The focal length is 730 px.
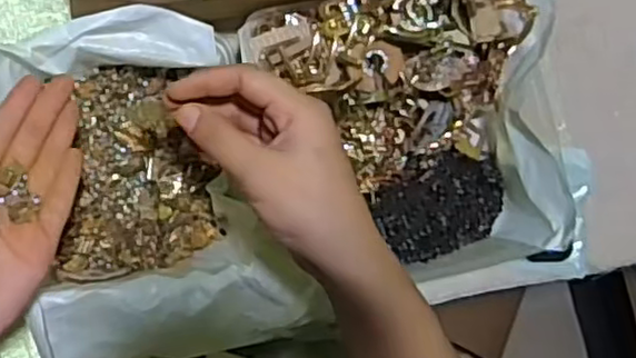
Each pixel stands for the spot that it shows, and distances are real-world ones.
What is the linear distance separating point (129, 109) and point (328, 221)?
0.184 metres

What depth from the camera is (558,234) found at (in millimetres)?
518

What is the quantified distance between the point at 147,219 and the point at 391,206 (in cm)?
16.4

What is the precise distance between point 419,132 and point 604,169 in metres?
0.176

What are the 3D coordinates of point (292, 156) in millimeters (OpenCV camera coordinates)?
(-13, -11, 345)

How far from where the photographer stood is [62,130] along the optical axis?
0.386m

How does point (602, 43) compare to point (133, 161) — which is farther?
point (602, 43)

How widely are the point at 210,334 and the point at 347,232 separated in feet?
0.521

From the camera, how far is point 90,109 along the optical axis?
460mm

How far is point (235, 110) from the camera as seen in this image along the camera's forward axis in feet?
1.279

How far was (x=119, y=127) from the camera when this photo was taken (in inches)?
18.00

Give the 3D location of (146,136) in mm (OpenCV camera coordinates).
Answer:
(-112, -28, 461)

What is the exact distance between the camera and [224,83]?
1.179 feet

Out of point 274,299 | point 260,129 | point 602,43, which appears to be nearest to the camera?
point 260,129

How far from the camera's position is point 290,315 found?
0.462 metres

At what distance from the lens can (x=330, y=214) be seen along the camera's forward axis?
34.7 cm

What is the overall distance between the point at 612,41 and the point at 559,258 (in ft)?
0.584

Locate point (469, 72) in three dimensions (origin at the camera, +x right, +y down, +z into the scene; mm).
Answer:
(99, -73, 516)

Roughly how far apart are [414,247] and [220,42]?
190 millimetres

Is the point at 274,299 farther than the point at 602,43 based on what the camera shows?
No

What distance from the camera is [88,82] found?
18.40 inches

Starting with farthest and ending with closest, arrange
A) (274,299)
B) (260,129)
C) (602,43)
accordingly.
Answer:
(602,43), (274,299), (260,129)
